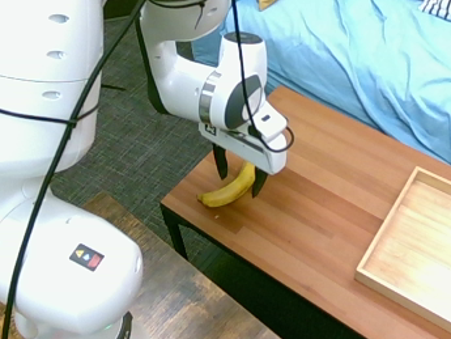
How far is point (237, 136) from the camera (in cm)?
103.1
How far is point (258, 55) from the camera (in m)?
0.902
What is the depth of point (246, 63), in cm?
88.2
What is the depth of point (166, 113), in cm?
89.6
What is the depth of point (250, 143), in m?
1.015
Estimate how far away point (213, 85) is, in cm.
85.3
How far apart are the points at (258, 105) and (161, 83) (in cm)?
16.6
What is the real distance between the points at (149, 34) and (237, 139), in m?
0.336
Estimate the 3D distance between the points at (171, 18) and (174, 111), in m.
0.242
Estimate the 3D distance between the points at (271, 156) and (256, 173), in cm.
8.4
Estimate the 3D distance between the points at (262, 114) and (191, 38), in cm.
31.0
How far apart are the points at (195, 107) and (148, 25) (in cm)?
17.3
